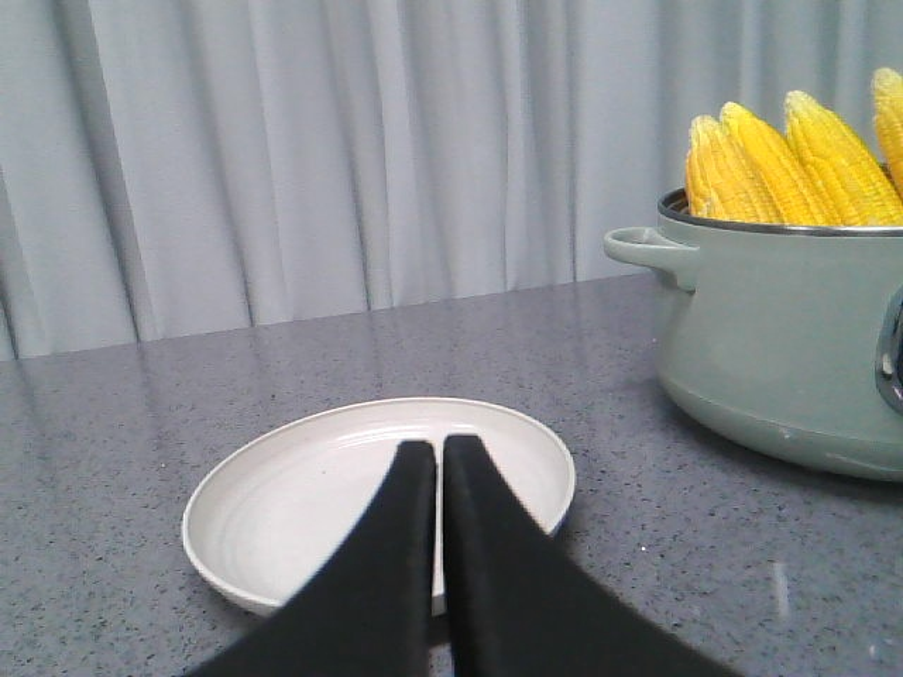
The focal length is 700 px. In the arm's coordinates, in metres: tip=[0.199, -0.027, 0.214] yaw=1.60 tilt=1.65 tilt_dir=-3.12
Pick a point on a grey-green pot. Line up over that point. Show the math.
Grey-green pot: pixel (779, 332)
Spot straight below the gripper: below the picture
Error right in the picture: about 0.164 m
Error up in the picture: about 0.216 m
Picture right, in the arm's axes = (cos(yaw), sin(yaw)) = (cos(1.60), sin(1.60)) = (-0.029, 1.000)
Picture up, in the arm's axes = (-sin(yaw), cos(yaw)) = (-1.000, -0.029)
Move = error right * picture right + error up * picture up = 0.164 * (-0.029, 1.000) + 0.216 * (-1.000, -0.029) = (-0.221, 0.158) m
Goal = tip + move = (0.199, -0.027) + (-0.221, 0.158) = (-0.022, 0.131) m
Length of the move = sqrt((-0.221)^2 + 0.158^2) = 0.272 m
Lined up before moving (within 0.02 m)? 0.272 >= 0.02, so no
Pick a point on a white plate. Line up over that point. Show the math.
White plate: pixel (277, 507)
Spot straight below the gripper: below the picture
Error right in the picture: about -0.101 m
Error up in the picture: about 0.231 m
Picture right, in the arm's axes = (cos(yaw), sin(yaw)) = (cos(1.60), sin(1.60)) = (-0.029, 1.000)
Picture up, in the arm's axes = (-sin(yaw), cos(yaw)) = (-1.000, -0.029)
Move = error right * picture right + error up * picture up = -0.101 * (-0.029, 1.000) + 0.231 * (-1.000, -0.029) = (-0.228, -0.108) m
Goal = tip + move = (0.199, -0.027) + (-0.228, -0.108) = (-0.029, -0.135) m
Length of the move = sqrt((-0.228)^2 + (-0.108)^2) = 0.252 m
Lined up before moving (within 0.02 m)? 0.252 >= 0.02, so no
